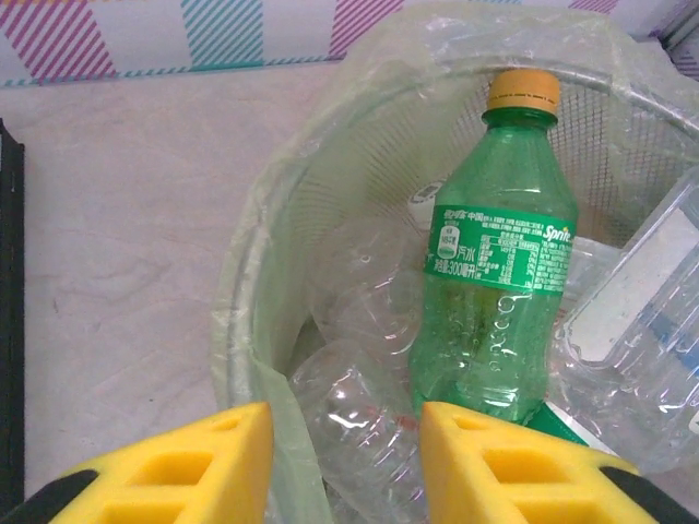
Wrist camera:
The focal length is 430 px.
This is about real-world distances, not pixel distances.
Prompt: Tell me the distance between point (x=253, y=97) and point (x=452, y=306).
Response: About 42.3 cm.

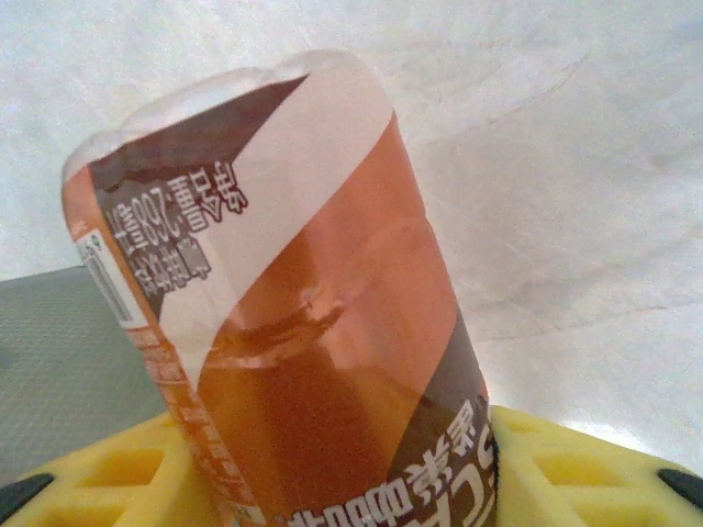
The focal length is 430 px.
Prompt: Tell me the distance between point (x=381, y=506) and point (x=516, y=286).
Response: About 11.2 cm.

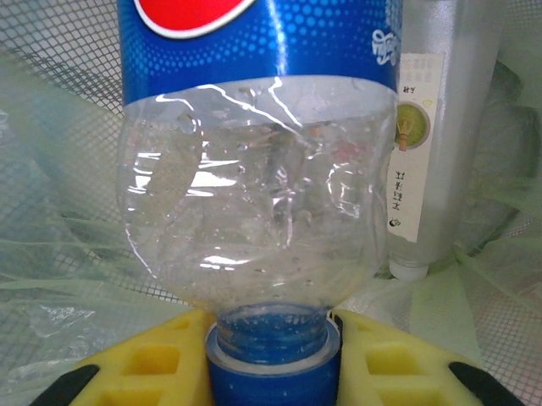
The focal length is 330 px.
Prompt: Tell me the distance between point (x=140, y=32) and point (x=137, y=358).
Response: About 6.7 cm.

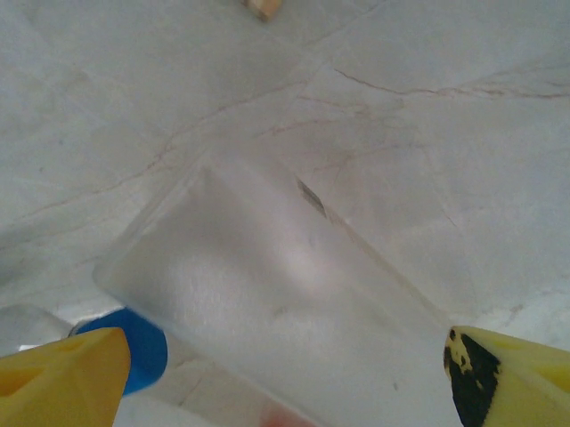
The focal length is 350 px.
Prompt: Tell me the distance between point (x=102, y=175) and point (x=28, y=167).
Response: About 2.7 cm.

